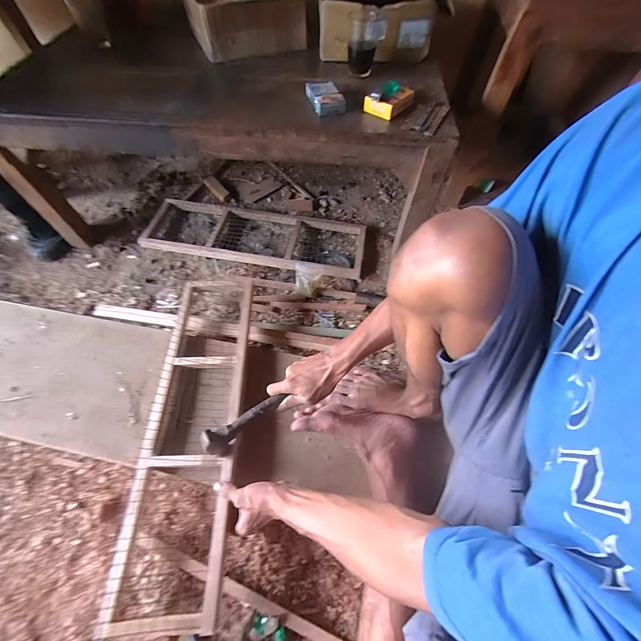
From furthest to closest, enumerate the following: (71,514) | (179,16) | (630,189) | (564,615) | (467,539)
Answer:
1. (179,16)
2. (71,514)
3. (467,539)
4. (630,189)
5. (564,615)

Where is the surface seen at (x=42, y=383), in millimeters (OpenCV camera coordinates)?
(-586, 133, 636)

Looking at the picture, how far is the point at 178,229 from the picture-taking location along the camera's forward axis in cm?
94.5

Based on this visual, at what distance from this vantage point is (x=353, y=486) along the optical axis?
53.1 cm

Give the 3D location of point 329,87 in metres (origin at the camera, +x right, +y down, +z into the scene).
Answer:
(0.017, -0.459, 0.596)

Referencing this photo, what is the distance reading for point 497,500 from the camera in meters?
0.363

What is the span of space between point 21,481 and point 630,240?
2.989ft

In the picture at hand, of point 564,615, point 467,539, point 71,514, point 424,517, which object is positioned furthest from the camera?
point 71,514

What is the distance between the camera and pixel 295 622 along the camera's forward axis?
1.504ft

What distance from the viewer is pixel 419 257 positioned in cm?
26.1

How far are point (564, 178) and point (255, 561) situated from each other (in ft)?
2.155

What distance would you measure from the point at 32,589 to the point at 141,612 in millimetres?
189

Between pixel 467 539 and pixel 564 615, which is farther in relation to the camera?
pixel 467 539

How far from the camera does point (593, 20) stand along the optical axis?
572 millimetres

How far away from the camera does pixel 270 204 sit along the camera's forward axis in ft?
3.220

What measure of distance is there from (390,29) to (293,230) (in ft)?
1.640

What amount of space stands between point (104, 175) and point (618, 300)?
136.4 centimetres

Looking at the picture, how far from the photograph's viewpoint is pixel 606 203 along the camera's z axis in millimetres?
216

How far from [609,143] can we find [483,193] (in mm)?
880

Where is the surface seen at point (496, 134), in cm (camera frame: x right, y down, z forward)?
(54.9, -58.0, 94.3)

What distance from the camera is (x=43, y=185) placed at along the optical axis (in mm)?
755
